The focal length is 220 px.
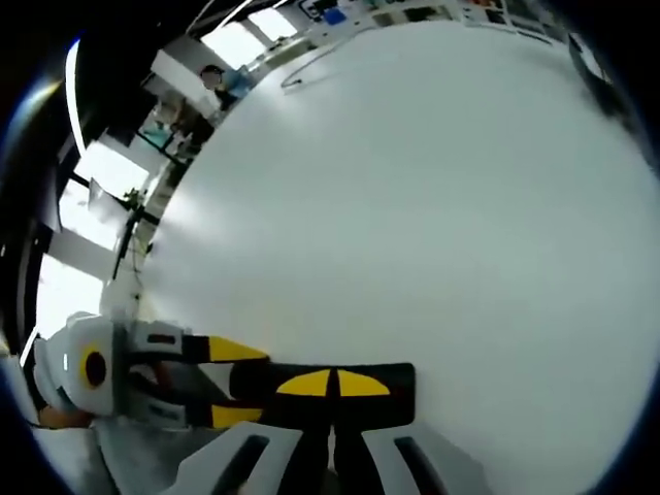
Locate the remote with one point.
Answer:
(397, 392)

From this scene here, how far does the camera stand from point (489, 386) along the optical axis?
0.087 m

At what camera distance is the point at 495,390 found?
0.084m

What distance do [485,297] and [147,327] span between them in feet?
0.742

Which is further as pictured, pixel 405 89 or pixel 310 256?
pixel 405 89

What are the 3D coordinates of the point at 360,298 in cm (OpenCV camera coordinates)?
(2.0, 2.2, 14.7)

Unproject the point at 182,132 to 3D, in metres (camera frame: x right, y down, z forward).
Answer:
(-1.542, -1.394, 1.544)

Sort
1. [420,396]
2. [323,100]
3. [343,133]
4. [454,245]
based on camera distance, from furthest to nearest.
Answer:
[323,100]
[343,133]
[454,245]
[420,396]

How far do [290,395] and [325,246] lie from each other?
12.2cm

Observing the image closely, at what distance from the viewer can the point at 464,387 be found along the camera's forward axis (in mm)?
95

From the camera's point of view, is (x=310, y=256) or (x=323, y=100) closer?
(x=310, y=256)

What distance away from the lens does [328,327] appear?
0.151 m

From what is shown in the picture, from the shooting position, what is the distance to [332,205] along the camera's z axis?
190 millimetres

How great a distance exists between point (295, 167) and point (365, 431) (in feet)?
0.858

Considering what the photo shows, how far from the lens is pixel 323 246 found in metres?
0.178

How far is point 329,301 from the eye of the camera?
0.158 m

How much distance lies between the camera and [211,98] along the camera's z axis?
233.0 centimetres

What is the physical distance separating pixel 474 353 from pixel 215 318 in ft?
0.818
